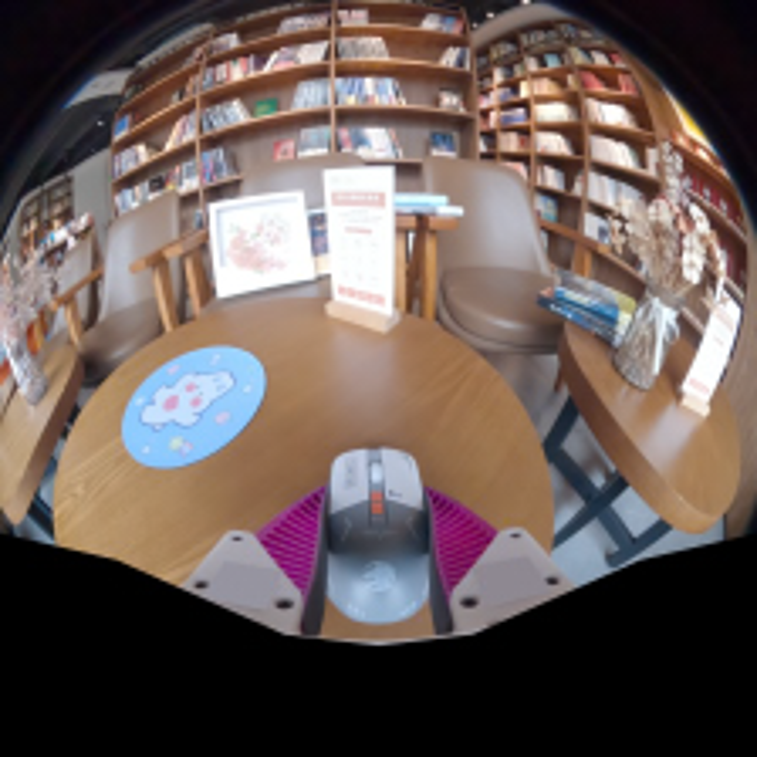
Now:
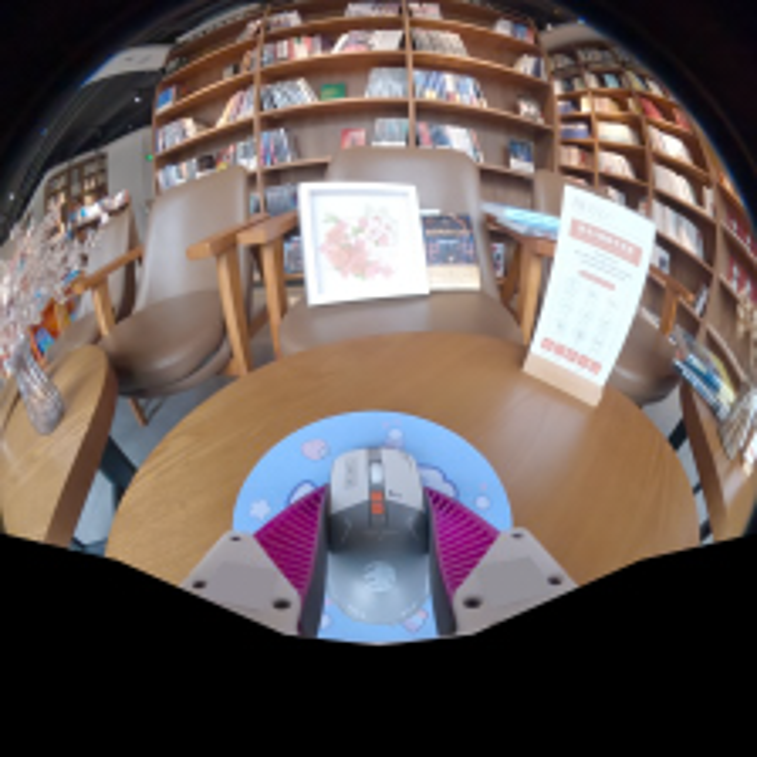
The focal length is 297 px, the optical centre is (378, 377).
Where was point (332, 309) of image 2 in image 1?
[236, 299]
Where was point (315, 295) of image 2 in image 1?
[223, 290]
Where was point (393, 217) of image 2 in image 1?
[285, 220]
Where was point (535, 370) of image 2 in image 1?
[337, 311]
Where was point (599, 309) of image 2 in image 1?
[365, 252]
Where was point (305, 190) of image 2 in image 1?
[213, 209]
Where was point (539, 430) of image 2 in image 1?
[315, 350]
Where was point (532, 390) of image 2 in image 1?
[327, 326]
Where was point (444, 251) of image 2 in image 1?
hidden
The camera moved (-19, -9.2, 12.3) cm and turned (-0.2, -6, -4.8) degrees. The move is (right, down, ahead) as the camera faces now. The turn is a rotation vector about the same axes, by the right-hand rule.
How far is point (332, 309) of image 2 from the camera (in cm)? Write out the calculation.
In image 1: (236, 299)
Lens distortion: too large to triangulate
Estimated depth ≈ 62.0 cm
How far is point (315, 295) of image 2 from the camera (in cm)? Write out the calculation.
In image 1: (223, 290)
Lens distortion: too large to triangulate
Estimated depth ≈ 62.2 cm
